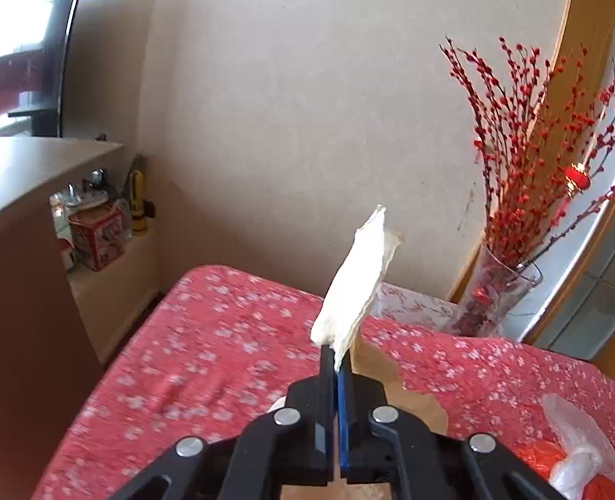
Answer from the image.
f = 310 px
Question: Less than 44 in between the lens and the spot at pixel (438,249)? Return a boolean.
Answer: true

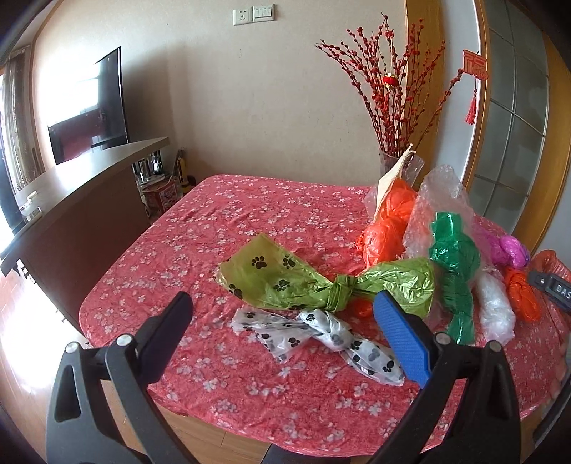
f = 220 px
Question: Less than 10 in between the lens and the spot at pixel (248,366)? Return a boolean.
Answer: true

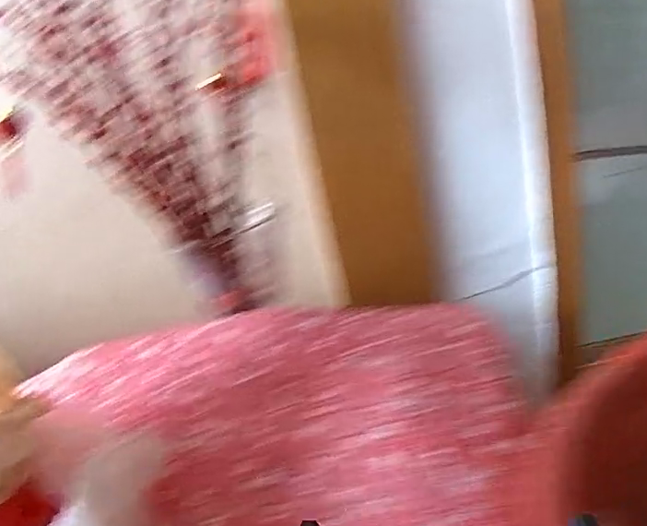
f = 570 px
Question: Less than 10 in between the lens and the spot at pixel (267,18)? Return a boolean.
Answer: false

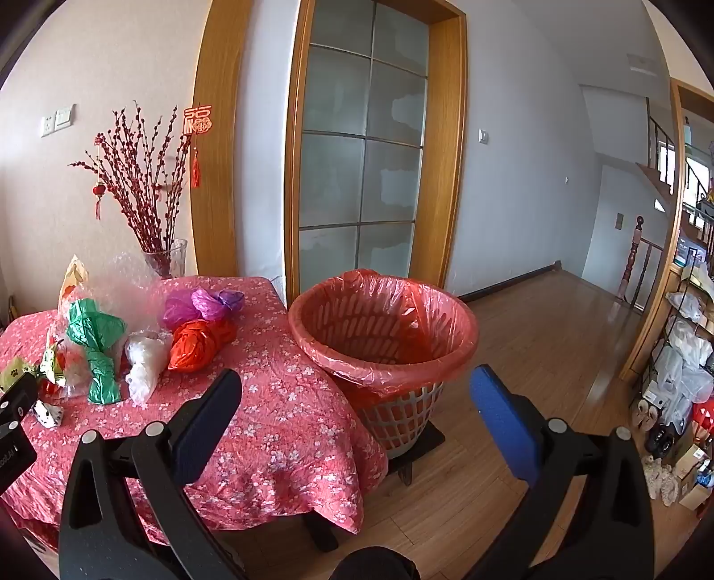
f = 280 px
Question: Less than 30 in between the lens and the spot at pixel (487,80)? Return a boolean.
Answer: false

